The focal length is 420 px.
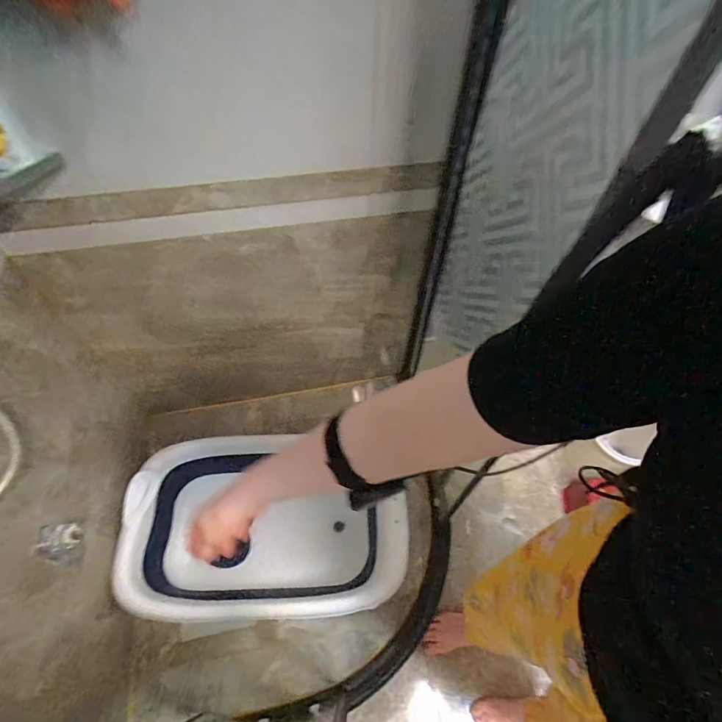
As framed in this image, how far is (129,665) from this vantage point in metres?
1.129

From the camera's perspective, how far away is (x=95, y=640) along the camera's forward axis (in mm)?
1010

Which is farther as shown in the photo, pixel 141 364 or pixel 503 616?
pixel 141 364

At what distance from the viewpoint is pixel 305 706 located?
108.8 centimetres

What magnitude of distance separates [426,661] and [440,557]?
279 mm

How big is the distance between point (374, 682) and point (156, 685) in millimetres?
595

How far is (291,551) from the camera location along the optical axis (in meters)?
1.313

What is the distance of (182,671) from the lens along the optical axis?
117.7 cm

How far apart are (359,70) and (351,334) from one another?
0.818 m

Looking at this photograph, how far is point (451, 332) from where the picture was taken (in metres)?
1.039

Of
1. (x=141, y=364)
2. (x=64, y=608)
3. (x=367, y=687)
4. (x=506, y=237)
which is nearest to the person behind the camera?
(x=506, y=237)

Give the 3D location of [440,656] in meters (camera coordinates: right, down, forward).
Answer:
(0.226, 0.839, 1.177)

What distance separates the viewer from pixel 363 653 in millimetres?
1176

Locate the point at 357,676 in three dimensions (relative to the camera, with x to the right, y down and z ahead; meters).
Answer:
(-0.009, 0.872, 1.147)

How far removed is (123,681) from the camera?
110.0cm

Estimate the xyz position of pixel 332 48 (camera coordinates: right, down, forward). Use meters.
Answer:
(-0.041, -0.450, 0.597)

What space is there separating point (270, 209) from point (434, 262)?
42.8 cm

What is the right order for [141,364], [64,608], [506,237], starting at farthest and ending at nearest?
[141,364], [64,608], [506,237]

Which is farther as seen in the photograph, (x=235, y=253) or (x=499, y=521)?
(x=499, y=521)

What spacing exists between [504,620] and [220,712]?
3.013 feet

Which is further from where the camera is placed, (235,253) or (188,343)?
(188,343)

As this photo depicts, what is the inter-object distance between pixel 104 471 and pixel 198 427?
0.344 m

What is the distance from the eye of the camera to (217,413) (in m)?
1.496
